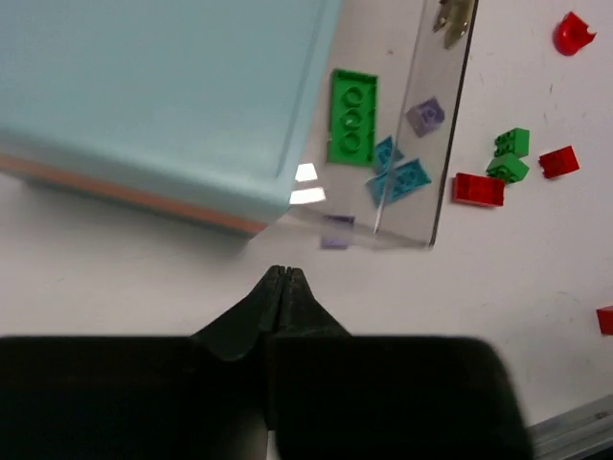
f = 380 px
Copying the photo's arrangement of the green lego at <354, 90> and the small green brick at <508, 168> onto a shelf, which side would the small green brick at <508, 168> occupy, right or left? Right.
Rotating the picture 90 degrees counterclockwise, which would sit farther right, the small green brick at <508, 168> or the green lego at <354, 90>? The small green brick.
If the small green brick at <508, 168> is tapped gently on its left side as the camera sees it, so it shifts a bit, are the green lego at <354, 90> and the small green brick at <508, 168> further apart or closer together afterwards? Further apart.
In a nearest-first ordering of the small green brick at <508, 168> and the green lego at <354, 90> by distance from the camera, would placing the green lego at <354, 90> first be correct or wrong? Correct.
